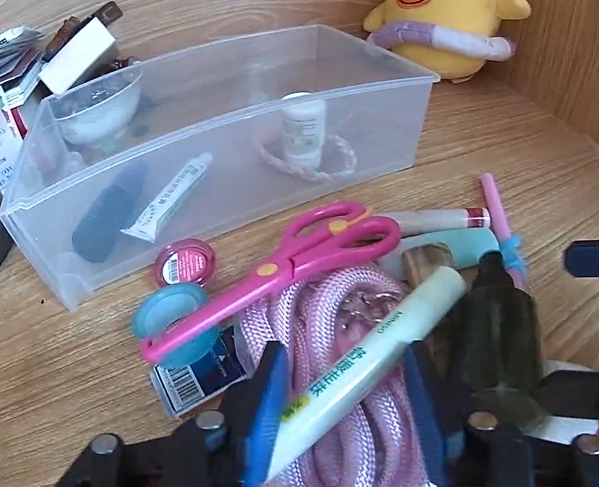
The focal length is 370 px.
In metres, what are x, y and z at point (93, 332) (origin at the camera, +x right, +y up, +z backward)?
(-0.115, -0.047, -0.174)

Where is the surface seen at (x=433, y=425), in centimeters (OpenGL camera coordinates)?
(3.0, -4.2, -7.3)

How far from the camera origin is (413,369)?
100 millimetres

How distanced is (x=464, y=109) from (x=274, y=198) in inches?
9.42

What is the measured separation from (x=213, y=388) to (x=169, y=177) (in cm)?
10.0

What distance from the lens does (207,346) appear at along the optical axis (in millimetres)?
153

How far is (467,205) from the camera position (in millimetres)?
226

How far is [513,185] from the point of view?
0.790 feet

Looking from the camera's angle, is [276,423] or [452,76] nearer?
[276,423]

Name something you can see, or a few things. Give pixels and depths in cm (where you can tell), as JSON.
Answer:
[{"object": "clear plastic bin", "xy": [395, 138]}, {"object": "dark green bottle", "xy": [502, 340], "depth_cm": 11.0}, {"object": "pink rope coil", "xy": [348, 445]}, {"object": "yellow chick plush", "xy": [442, 13], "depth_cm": 29.5}, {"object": "pale green tube", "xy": [376, 351], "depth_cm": 11.7}]

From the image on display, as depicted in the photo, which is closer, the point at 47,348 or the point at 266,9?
the point at 47,348

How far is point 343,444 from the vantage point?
0.11m

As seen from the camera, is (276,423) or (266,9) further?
(266,9)

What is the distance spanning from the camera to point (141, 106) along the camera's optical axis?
28.1 centimetres

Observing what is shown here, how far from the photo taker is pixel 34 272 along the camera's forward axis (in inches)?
8.14

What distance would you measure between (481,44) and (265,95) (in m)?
0.22

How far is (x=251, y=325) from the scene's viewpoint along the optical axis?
14.2 cm

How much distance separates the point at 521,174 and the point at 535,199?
0.03m
